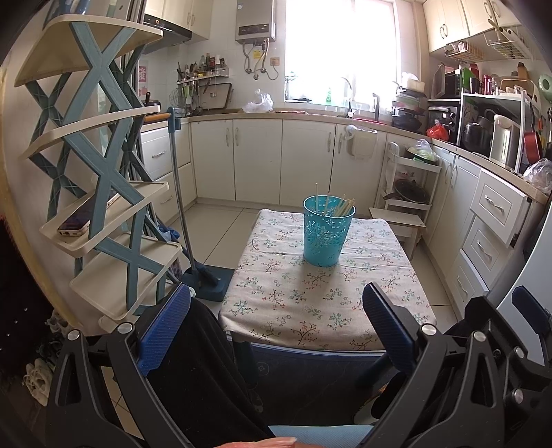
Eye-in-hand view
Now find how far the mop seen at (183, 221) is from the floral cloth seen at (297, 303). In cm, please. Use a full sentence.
The floral cloth seen at (297, 303) and the mop seen at (183, 221) are 51.6 cm apart.

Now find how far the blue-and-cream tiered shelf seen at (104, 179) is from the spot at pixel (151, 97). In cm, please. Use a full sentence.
The spot at pixel (151, 97) and the blue-and-cream tiered shelf seen at (104, 179) are 194.9 cm apart.

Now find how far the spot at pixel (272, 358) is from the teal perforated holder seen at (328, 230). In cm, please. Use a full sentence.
The teal perforated holder seen at (328, 230) and the spot at pixel (272, 358) are 55.8 cm apart.

